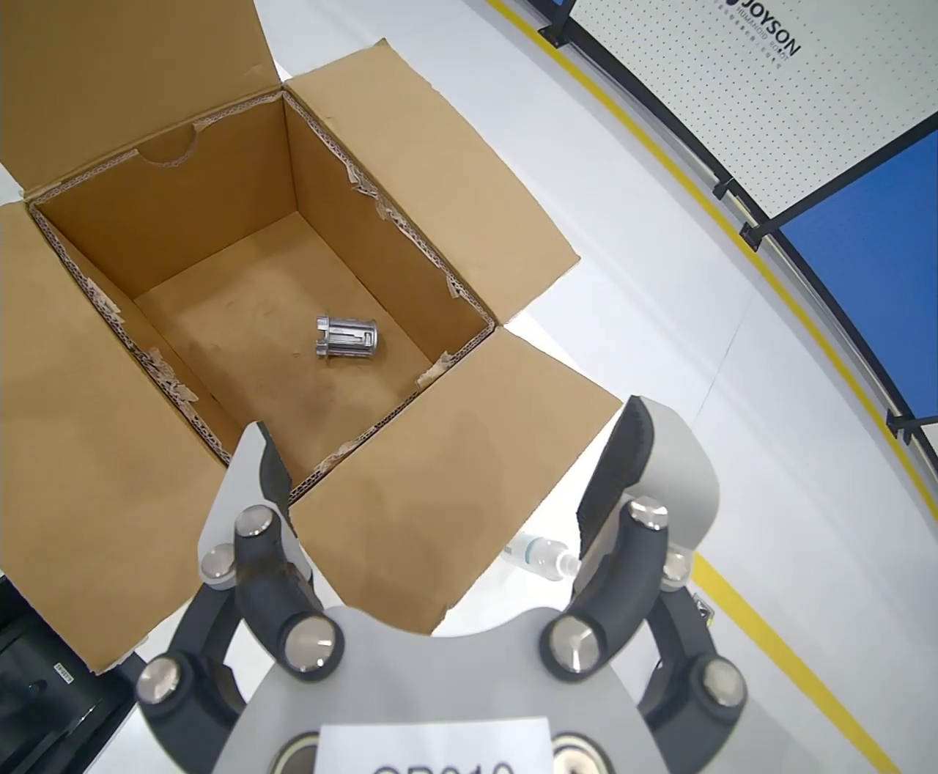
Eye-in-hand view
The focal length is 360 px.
If someone blew on the brown box at pixel (209, 205) from the side facing the middle of the photo, which way would it drift in the image, right or left?
(a) right
(b) left
Answer: b
If I pad the canvas so the brown box at pixel (209, 205) ends up centred, which side needs the extra padding, right or left?
(a) left
(b) right
Answer: a
